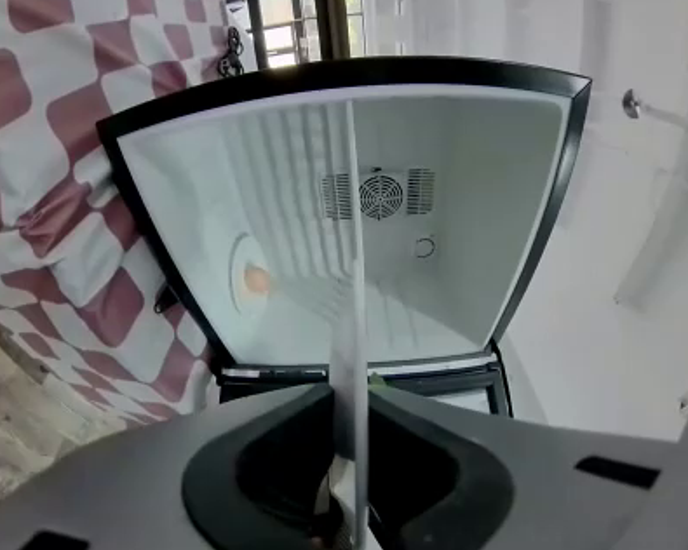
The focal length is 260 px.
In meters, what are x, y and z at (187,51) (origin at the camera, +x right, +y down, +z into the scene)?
(-0.261, -0.371, 0.310)

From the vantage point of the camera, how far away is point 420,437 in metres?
0.065

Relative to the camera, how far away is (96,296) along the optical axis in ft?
0.673

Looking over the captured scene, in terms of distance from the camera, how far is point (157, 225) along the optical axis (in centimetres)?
24.7

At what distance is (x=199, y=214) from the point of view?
313mm

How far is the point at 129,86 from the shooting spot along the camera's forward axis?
215mm

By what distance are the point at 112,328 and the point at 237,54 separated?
2.026ft

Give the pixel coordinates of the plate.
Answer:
(349, 338)

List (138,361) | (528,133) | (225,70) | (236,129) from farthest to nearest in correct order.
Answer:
1. (225,70)
2. (236,129)
3. (138,361)
4. (528,133)

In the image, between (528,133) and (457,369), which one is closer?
(528,133)

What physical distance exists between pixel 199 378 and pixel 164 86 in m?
0.445

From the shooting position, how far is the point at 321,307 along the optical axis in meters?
0.497

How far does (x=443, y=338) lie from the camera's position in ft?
1.372

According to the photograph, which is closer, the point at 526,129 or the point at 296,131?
the point at 526,129

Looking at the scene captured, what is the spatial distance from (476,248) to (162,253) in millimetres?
431

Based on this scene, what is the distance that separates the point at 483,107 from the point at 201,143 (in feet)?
1.236

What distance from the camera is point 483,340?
1.269 ft

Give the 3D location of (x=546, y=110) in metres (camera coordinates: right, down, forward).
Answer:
(0.190, -0.151, 0.184)
